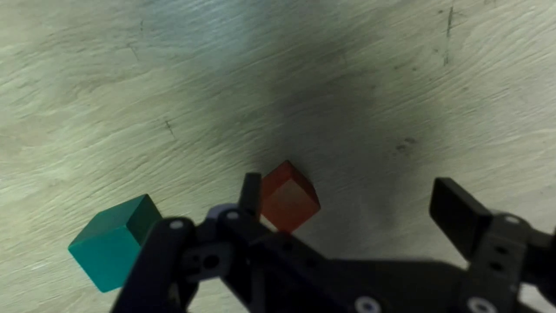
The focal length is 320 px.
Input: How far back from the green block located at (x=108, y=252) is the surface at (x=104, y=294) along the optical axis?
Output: The range offset of the surface at (x=104, y=294) beyond the green block located at (x=108, y=252) is 7.6 cm.
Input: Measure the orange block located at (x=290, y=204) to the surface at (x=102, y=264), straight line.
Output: The direct distance between the orange block located at (x=290, y=204) and the surface at (x=102, y=264) works out to 15.4 cm.
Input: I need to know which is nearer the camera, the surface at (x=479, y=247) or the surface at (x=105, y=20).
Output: For the surface at (x=479, y=247) versus the surface at (x=105, y=20), closer to the camera is the surface at (x=479, y=247).
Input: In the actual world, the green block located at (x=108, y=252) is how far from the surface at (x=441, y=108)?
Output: The Euclidean distance from the green block located at (x=108, y=252) to the surface at (x=441, y=108) measures 29.7 cm.
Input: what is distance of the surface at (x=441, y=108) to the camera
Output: The z-distance from the camera to the surface at (x=441, y=108) is 27.6 cm.
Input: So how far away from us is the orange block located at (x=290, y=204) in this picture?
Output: The z-distance from the camera to the orange block located at (x=290, y=204) is 25.0 cm.
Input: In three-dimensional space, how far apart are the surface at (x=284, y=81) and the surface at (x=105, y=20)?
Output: The distance separating the surface at (x=284, y=81) and the surface at (x=105, y=20) is roughly 13.9 cm.
